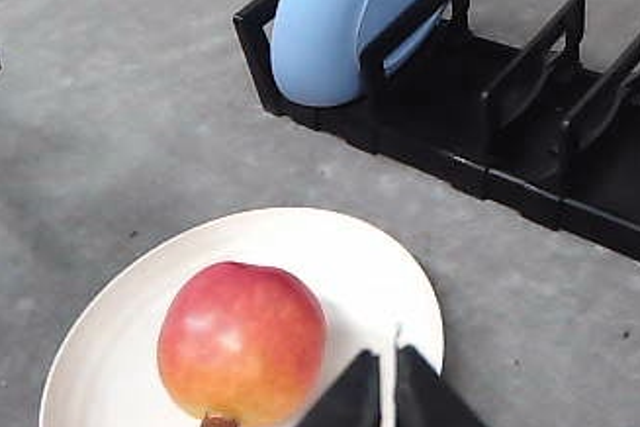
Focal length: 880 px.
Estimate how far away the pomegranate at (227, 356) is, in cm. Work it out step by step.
Actual span ~ 8.0 cm
Endpoints: (172, 400), (311, 292)
Span in pixels = sqrt((311 - 172)**2 + (400 - 292)**2) = 176 px
Depth = focal length * actual span / span in pixels = 880 * 8.0 / 176 = 40.0 cm
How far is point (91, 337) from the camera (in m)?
0.47
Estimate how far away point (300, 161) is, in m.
0.57
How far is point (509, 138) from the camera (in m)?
0.53
